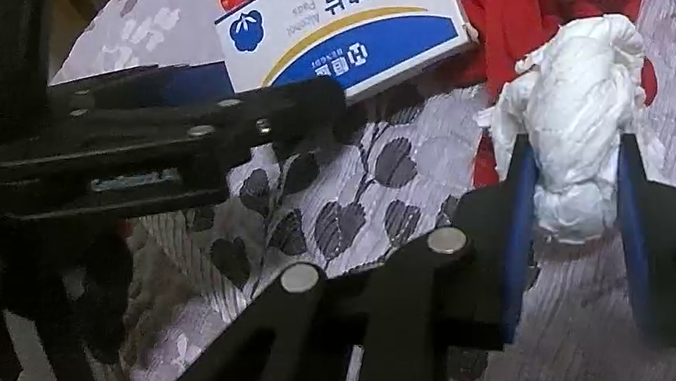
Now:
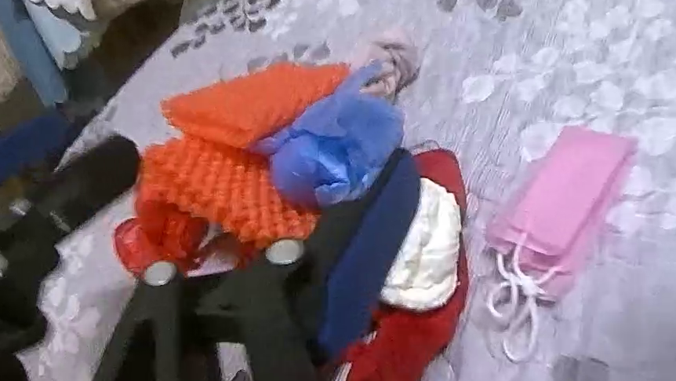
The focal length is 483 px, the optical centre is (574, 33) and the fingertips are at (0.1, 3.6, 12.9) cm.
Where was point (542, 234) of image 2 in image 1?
out of view
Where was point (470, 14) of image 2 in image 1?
out of view
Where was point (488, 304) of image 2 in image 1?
[666, 11]
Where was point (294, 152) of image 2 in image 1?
out of view
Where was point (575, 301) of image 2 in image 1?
out of view
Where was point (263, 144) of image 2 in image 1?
out of view
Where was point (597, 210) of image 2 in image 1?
out of view
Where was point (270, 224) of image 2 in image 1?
out of view
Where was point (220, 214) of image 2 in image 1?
out of view
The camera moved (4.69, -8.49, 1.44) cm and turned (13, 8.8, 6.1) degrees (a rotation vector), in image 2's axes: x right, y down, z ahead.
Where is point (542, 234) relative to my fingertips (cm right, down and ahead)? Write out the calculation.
Same point in image 1: out of view, so can't triangulate
Depth by eye ≈ 19.4 cm
Right of the camera ≈ -1.4 cm
Down from the camera ≈ 8.6 cm
Offset = (right, down, depth) - fingertips = (-1.4, 8.6, 19.4) - (0.1, 3.6, 12.9) = (-1.5, 5.0, 6.5) cm
Is that point where the fingertips would close? no
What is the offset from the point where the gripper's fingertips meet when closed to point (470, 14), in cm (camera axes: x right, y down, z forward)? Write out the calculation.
Same point in image 1: out of view, so can't triangulate
Depth by eye ≈ 37.5 cm
Right of the camera ≈ -8.3 cm
Down from the camera ≈ -1.5 cm
Offset = (right, down, depth) - fingertips = (-8.3, -1.5, 37.5) - (0.1, 3.6, 12.9) = (-8.4, -5.1, 24.6) cm
Is that point where the fingertips would close? no
